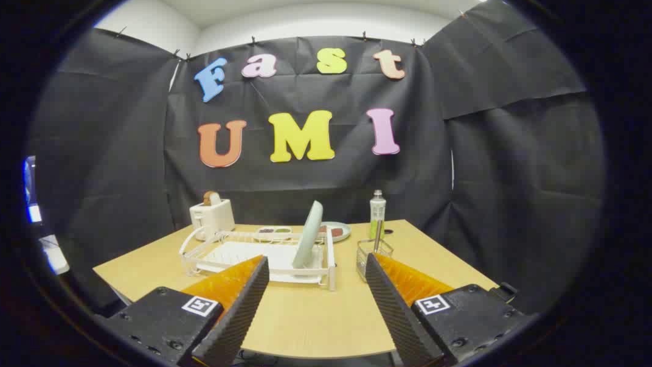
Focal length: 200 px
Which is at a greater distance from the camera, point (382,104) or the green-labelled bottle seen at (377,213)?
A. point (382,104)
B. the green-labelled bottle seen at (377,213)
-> A
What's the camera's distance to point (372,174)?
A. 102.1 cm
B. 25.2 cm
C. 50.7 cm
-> A
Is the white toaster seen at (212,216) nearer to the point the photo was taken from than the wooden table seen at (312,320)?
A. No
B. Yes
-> A
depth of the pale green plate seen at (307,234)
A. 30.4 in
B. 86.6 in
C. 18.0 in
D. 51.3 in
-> C
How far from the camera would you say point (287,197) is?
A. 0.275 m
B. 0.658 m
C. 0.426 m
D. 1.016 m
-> D
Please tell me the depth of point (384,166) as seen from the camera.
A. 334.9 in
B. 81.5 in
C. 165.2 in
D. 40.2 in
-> D
